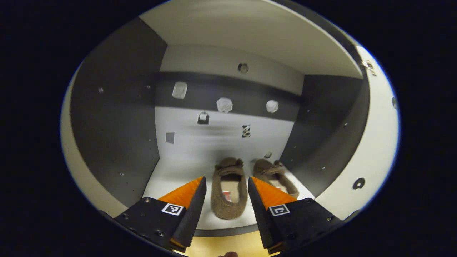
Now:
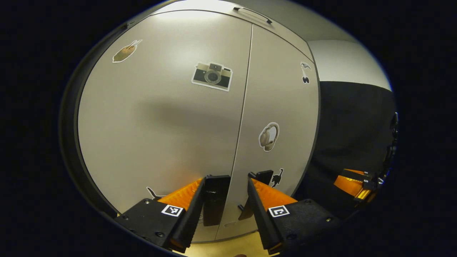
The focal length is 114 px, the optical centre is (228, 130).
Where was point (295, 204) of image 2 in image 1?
on the gripper
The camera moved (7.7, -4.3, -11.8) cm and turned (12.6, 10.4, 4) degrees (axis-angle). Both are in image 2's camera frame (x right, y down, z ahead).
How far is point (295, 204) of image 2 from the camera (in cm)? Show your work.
Same point in image 1: it moves with the camera, so can't triangulate
Depth by eye ≈ 6.2 cm
